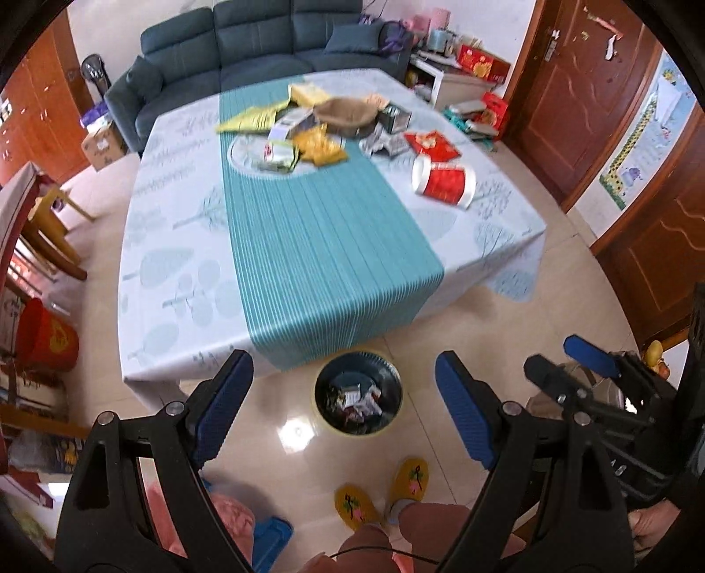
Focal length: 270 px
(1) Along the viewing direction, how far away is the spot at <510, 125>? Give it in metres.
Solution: 1.805m.
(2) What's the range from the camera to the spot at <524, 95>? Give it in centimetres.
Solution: 152.8cm.
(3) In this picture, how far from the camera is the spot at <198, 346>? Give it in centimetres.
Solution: 27.8cm.
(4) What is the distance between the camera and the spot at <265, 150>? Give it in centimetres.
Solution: 43.9cm.
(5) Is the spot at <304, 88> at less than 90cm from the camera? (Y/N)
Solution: Y.
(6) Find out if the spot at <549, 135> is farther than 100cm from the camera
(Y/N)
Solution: Y.
